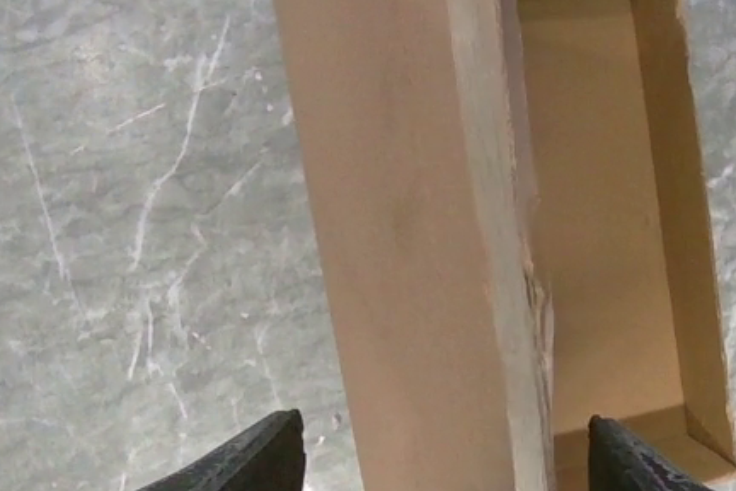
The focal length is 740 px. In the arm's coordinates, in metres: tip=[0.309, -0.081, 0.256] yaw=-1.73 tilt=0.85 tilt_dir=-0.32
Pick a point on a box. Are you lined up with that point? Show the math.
Box: at (515, 362)
Spot straight below the gripper: (381, 351)
Gap right in the image ≈ 0.006 m
Gap up in the image ≈ 0.016 m
Image right, in the arm's axes = (cos(yaw), sin(yaw)) = (cos(-1.73), sin(-1.73)) = (-0.159, -0.987)
Image up, in the arm's axes = (-sin(yaw), cos(yaw)) = (0.987, -0.159)
Move = gap right × image right + gap up × image up = 0.006 × (-0.159, -0.987) + 0.016 × (0.987, -0.159) = (0.015, -0.008) m
Target = tip + move = (0.309, -0.081) + (0.015, -0.008) = (0.324, -0.089) m
Length of the move = √(0.015² + (-0.008)²) = 0.017 m
Lined up (within 0.02 m)? 0.017 < 0.02, so yes
